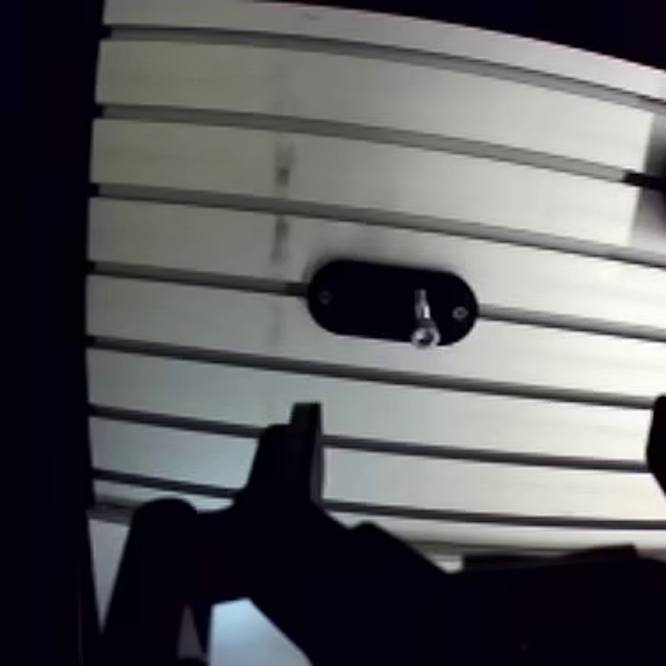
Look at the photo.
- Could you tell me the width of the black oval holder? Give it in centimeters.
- Looks like 4.6 cm.
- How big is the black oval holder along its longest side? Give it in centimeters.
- Roughly 10.7 cm at its longest.
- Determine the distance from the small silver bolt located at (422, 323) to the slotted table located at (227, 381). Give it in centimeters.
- That's roughly 14.0 cm.
